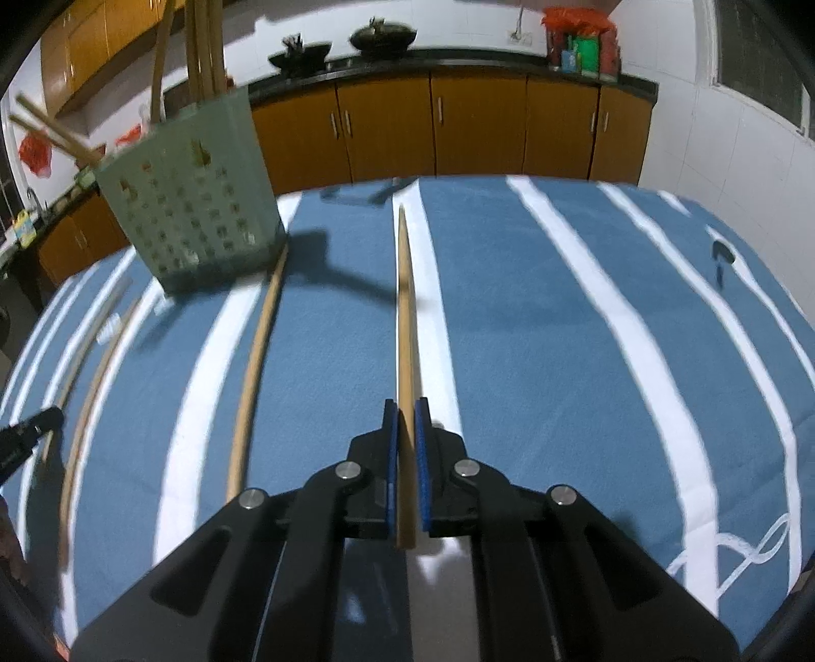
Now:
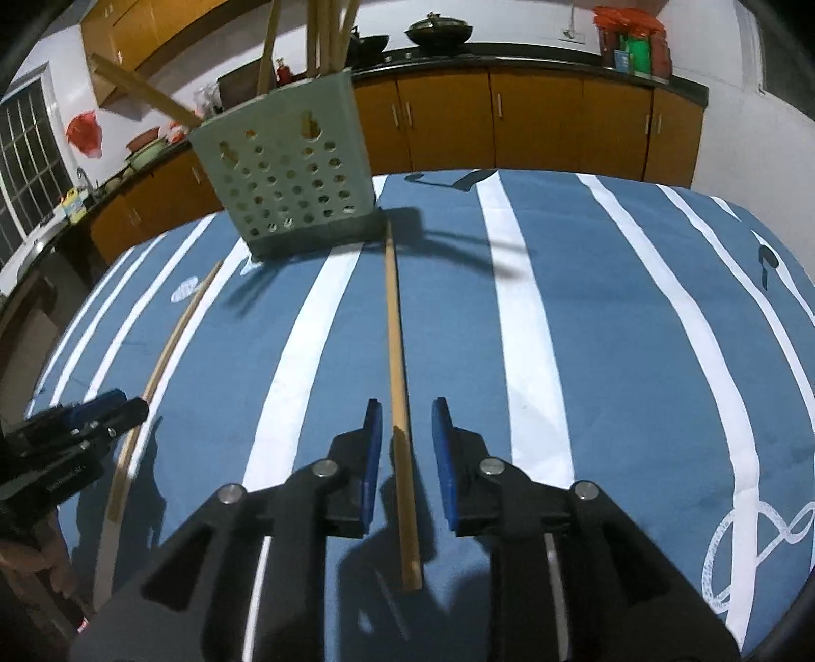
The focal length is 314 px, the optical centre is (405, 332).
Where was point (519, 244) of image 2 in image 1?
[430, 262]
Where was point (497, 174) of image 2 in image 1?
[417, 185]
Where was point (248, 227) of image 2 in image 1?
[156, 264]
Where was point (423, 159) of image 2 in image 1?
[362, 168]
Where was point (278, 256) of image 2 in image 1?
[187, 292]
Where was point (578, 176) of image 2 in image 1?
[510, 180]
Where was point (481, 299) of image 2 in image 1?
[379, 328]
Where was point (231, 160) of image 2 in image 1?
[132, 196]
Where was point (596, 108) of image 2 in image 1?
[540, 108]
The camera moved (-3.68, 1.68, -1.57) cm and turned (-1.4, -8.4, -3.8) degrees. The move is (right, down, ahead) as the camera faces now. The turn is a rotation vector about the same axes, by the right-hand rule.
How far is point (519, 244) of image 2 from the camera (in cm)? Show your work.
Same point in image 1: (430, 262)
Lens distortion: too large to triangulate
Estimated depth ≈ 22.9 cm
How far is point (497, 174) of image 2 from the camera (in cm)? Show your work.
Same point in image 1: (417, 185)
Lens distortion: too large to triangulate
Estimated depth ≈ 32.1 cm
